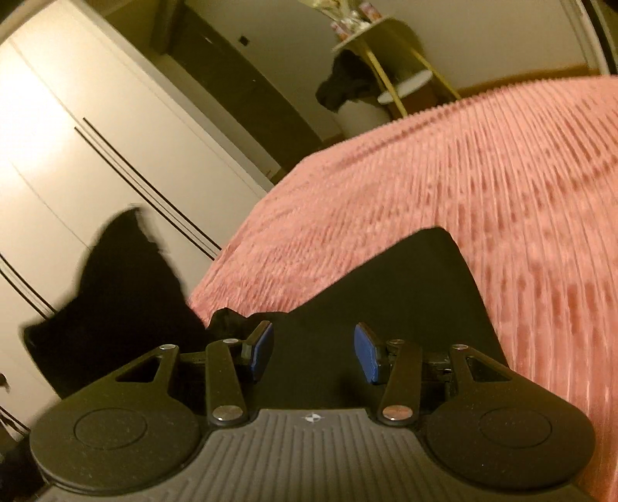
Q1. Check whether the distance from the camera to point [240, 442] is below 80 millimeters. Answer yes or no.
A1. Yes

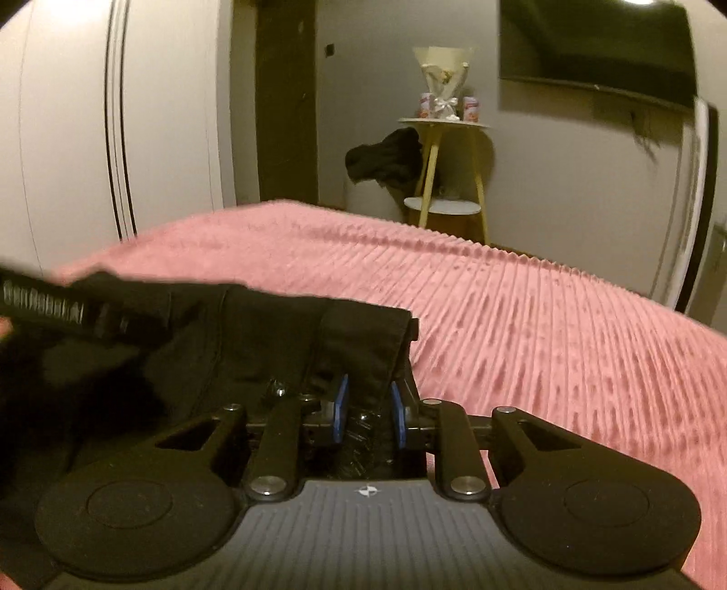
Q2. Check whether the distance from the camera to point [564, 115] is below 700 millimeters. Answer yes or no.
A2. No

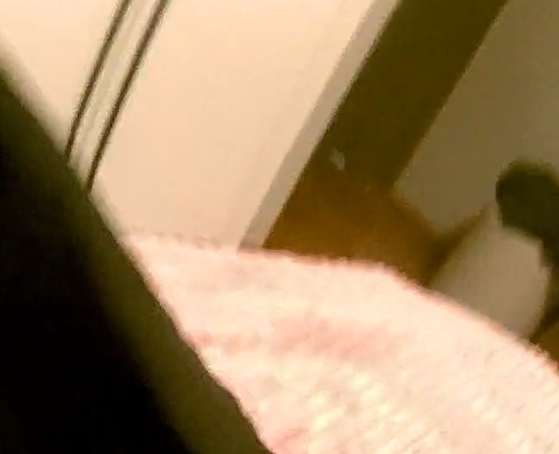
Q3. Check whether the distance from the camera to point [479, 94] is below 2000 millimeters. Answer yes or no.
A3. No

